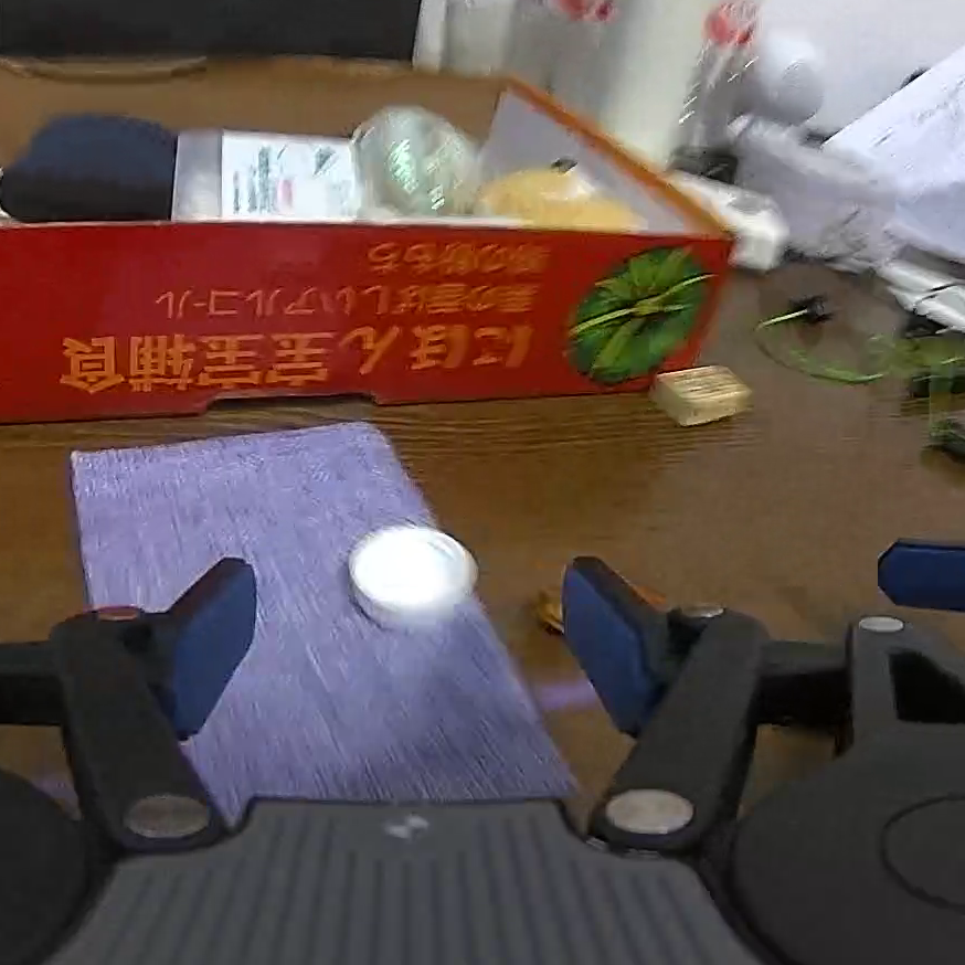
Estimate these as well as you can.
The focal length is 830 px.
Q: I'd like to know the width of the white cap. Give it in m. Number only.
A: 0.034
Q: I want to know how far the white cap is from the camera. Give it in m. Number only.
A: 0.208
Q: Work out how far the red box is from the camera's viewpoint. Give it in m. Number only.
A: 0.257
